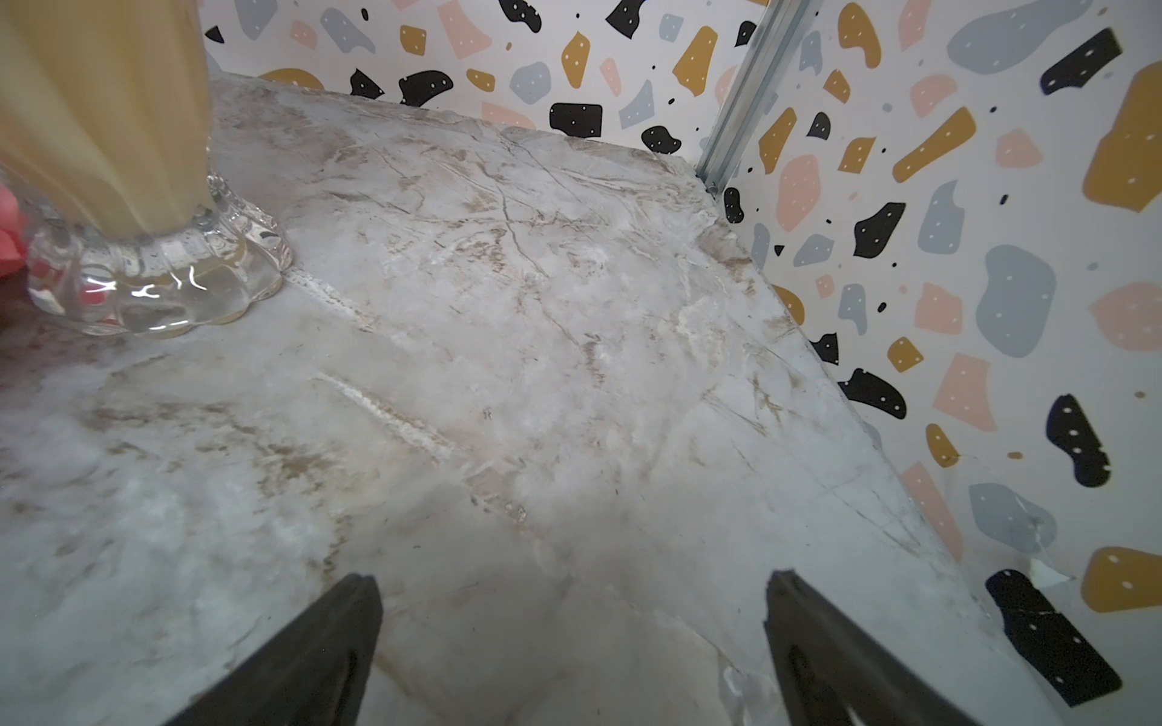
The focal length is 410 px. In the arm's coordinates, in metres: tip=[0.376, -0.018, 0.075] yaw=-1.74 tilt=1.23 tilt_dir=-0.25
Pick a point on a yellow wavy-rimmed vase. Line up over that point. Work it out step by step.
Yellow wavy-rimmed vase: pixel (114, 114)
Going straight down, the gripper lands at: (534, 652)
Offset right in the image ≈ -0.150 m
Offset up in the image ≈ 0.105 m
Image right, in the arm's axes = (cos(yaw), sin(yaw)) = (cos(-1.74), sin(-1.74)) = (-0.168, -0.986)
Image up, in the arm's axes = (-sin(yaw), cos(yaw)) = (0.986, -0.168)
Move = offset right * image right + offset up * image up = -0.150 * (-0.168, -0.986) + 0.105 * (0.986, -0.168) = (0.129, 0.130) m
Goal = tip + move = (0.376, -0.018) + (0.129, 0.130) = (0.505, 0.112) m
Length of the move = sqrt(0.129^2 + 0.130^2) = 0.183 m
Already lined up (within 0.02 m)? 0.183 >= 0.02, so no
